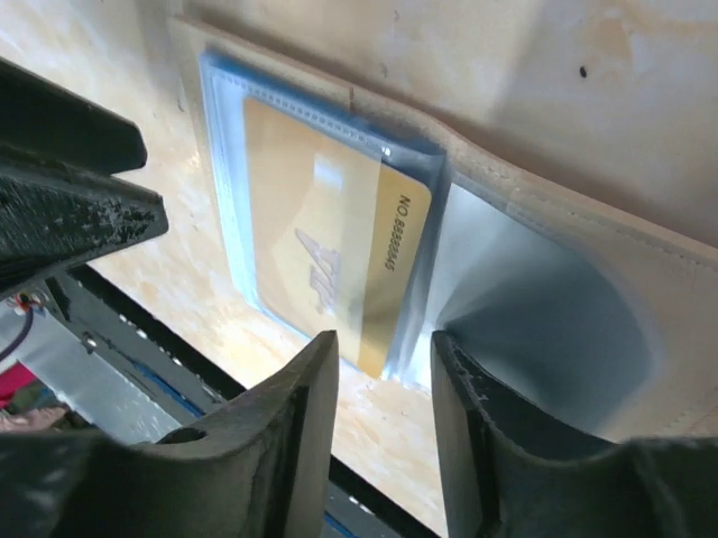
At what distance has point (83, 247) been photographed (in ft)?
0.412

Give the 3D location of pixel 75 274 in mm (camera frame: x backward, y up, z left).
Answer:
(-363, -4, 202)

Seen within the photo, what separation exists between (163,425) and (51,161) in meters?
0.422

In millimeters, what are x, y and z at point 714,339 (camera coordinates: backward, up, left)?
(-96, -15, -75)

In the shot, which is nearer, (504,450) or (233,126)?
(504,450)

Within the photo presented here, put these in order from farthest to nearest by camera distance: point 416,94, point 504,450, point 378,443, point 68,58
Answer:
point 378,443 → point 68,58 → point 416,94 → point 504,450

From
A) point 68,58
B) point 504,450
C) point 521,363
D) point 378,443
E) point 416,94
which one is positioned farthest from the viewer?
point 378,443

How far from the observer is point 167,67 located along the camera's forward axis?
6.04 inches

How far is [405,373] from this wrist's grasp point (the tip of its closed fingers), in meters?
0.025

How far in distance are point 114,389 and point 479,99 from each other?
51.4 cm

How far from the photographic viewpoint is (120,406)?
1.803 ft

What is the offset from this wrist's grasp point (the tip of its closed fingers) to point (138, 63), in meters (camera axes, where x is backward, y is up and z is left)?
(-0.013, 0.088, 0.079)

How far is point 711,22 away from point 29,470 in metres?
0.096

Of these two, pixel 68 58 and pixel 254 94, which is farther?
pixel 68 58

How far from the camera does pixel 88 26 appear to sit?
6.55 inches

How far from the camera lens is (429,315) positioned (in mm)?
141

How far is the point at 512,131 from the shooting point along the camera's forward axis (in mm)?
97

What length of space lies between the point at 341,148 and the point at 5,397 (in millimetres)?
3142

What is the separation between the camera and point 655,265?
0.308 ft

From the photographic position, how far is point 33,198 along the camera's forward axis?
11.0 cm

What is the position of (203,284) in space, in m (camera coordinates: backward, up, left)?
(-0.237, -0.007, 0.073)

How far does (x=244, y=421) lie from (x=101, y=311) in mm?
335

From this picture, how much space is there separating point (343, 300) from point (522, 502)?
0.105 meters

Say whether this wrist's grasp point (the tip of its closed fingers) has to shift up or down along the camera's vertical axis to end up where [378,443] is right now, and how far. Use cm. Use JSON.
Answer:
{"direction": "down", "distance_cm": 6.1}

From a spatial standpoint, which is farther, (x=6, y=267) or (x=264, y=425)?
(x=6, y=267)

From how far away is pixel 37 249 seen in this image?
120 millimetres

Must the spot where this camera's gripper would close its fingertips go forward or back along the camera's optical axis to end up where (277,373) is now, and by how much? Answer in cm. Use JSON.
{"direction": "back", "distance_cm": 4.1}
